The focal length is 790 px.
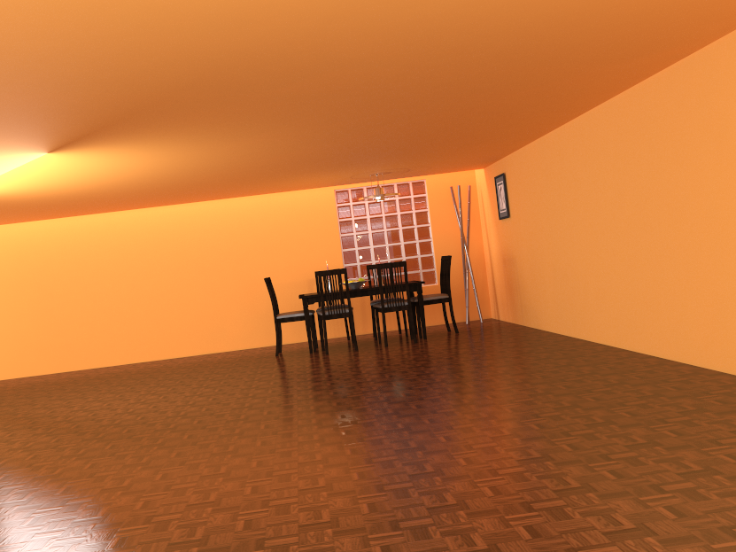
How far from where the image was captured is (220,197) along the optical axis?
27.5 ft

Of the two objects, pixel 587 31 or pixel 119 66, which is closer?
pixel 119 66

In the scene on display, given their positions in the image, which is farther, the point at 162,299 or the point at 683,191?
the point at 162,299

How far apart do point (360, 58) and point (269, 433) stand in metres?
1.93

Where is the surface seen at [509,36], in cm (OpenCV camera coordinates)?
(61, -103, 344)

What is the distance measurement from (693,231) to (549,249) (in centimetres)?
251

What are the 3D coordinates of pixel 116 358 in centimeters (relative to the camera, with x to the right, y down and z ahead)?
(-290, 95, 893)

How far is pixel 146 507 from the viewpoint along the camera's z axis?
9.63 ft

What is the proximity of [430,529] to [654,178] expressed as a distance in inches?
127

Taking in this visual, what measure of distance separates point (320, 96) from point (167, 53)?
3.97 ft

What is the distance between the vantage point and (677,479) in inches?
101

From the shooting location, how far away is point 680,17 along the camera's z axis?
11.5 ft

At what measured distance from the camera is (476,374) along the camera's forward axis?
5.23 meters

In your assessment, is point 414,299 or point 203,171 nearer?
point 203,171

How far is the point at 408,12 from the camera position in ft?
9.59

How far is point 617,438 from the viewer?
10.4 feet

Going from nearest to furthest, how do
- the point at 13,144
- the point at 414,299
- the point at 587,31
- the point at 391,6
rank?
the point at 391,6 → the point at 587,31 → the point at 13,144 → the point at 414,299

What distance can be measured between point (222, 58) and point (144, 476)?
1.83 meters

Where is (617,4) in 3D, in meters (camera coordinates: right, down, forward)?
(0.99, -1.07, 3.18)

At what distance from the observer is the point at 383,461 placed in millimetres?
3230

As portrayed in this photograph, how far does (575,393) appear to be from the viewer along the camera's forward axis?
419 centimetres

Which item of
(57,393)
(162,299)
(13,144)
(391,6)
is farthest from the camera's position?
(162,299)

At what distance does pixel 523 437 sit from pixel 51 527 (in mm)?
1917
